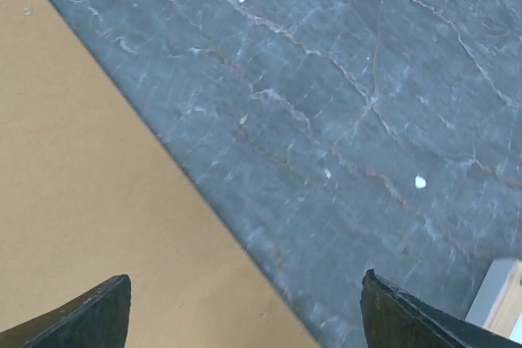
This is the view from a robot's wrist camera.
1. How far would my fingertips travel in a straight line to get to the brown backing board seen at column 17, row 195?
approximately 169 millimetres
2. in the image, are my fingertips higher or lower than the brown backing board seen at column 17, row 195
lower
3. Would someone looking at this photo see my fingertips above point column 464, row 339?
yes
